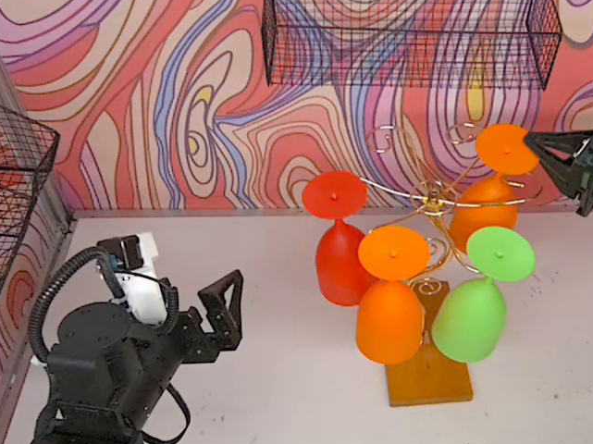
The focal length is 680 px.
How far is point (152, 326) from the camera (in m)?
0.65
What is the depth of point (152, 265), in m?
0.64
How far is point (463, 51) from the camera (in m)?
1.05
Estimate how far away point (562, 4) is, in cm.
100.3
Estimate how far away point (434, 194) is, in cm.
80.2
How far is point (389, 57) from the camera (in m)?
1.06
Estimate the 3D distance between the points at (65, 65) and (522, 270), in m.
0.77
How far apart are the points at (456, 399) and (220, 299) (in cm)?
46.0
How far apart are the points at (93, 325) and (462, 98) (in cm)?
76.9
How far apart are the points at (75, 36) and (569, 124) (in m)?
0.80
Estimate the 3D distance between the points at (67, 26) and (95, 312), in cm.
63.1
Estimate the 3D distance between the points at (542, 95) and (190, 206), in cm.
66.0
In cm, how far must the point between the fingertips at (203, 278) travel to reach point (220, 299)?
9.9
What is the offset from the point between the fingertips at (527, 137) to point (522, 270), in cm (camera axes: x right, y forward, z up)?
-2.3, -6.9, -15.7
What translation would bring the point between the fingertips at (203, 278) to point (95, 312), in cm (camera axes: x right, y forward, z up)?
-4.6, -18.4, -2.7
